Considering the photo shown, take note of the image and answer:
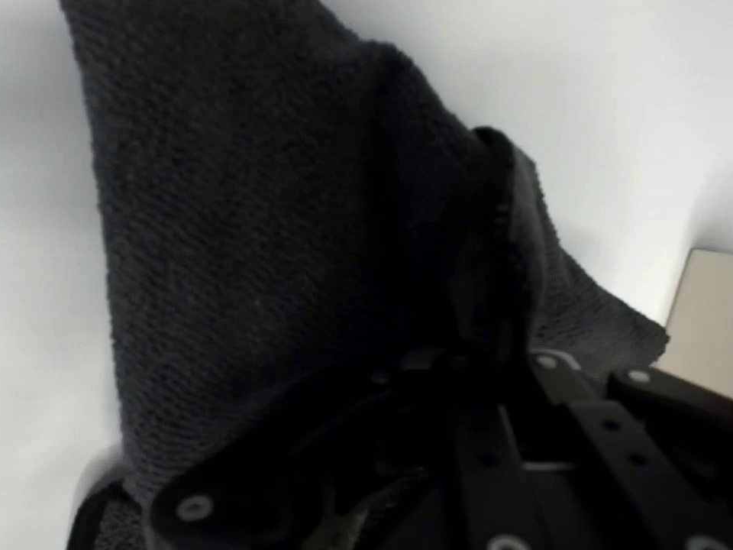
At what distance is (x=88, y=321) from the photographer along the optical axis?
138mm

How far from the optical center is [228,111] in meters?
0.127

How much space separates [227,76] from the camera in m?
0.128

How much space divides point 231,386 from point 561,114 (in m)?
0.144

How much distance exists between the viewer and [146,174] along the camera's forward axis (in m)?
0.120

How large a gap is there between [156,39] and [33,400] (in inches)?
3.56

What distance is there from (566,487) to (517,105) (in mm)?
132

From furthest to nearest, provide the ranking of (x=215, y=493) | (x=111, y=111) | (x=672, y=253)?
(x=672, y=253), (x=111, y=111), (x=215, y=493)

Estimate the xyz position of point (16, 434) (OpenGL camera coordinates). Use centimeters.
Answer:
(-8.5, -3.9, -13.6)

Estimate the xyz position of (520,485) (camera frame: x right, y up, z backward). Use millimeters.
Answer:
(22, -31, -81)

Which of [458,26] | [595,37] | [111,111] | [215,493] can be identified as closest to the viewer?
[215,493]

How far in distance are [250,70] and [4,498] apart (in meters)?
0.121

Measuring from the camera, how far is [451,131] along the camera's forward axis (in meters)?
0.135

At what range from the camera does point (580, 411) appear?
0.333 feet

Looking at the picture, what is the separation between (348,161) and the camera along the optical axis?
0.139 m

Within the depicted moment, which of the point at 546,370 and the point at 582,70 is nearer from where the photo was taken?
the point at 546,370

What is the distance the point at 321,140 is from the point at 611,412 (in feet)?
0.284

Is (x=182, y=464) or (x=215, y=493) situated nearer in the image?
(x=215, y=493)

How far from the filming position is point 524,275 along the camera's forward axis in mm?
132

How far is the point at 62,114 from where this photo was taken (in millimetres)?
126

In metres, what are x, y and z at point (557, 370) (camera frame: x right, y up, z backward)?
(0.042, -0.021, -0.125)

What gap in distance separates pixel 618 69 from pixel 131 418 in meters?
0.195

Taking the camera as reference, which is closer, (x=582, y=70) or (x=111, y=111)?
(x=111, y=111)
